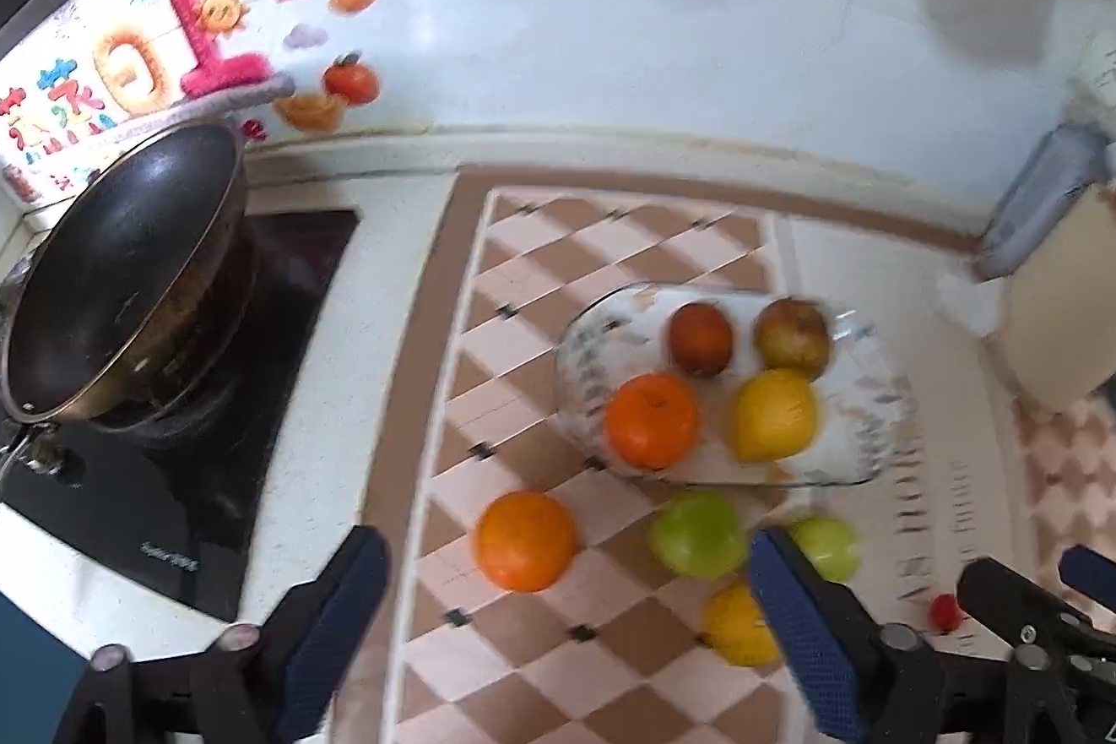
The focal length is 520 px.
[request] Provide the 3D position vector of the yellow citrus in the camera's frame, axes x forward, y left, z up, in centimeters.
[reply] [31.1, -13.3, -1.9]
